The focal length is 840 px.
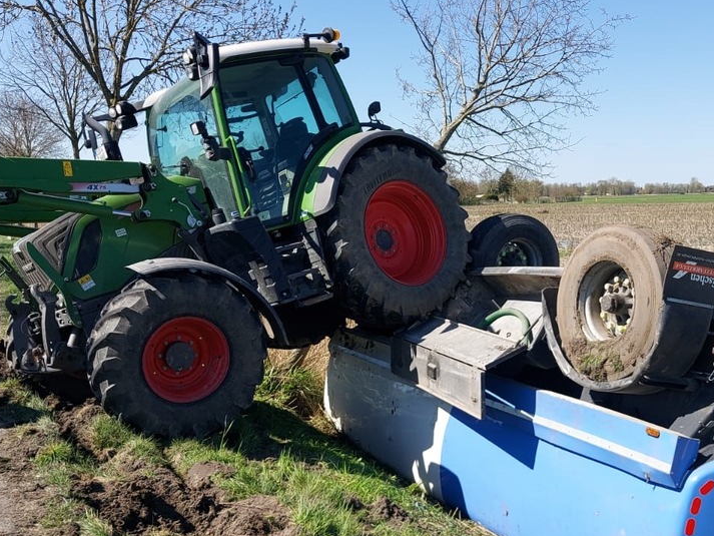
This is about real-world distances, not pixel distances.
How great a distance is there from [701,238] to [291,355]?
22433 millimetres

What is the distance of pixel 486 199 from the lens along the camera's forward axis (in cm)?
4402

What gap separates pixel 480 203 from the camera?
4161 cm

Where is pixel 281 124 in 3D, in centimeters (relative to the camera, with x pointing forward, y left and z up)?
(704, 61, 118)

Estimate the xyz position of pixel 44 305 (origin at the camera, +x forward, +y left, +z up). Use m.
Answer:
(6.40, 2.30, -0.28)

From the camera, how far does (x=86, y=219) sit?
264 inches

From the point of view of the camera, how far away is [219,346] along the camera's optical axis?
20.5 feet

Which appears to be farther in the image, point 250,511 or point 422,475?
point 422,475

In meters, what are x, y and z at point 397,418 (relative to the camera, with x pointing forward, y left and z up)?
(6.51, -0.31, -1.17)

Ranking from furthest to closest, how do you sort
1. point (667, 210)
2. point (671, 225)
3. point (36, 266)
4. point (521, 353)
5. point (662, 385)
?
point (667, 210)
point (671, 225)
point (36, 266)
point (521, 353)
point (662, 385)

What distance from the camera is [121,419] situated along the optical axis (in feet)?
19.8

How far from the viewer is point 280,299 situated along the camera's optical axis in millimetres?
6479

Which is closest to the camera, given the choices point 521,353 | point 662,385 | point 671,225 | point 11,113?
point 662,385

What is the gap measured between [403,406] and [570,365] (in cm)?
183

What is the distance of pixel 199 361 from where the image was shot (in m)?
6.30

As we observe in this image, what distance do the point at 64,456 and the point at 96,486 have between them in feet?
1.95

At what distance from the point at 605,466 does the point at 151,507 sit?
8.43 feet

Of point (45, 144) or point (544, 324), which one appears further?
point (45, 144)

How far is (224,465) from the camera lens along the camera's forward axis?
5.59m

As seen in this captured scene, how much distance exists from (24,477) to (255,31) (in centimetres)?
1219

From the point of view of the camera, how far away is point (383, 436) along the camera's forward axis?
265 inches

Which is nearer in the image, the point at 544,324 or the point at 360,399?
the point at 544,324

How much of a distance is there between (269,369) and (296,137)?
8.89 ft
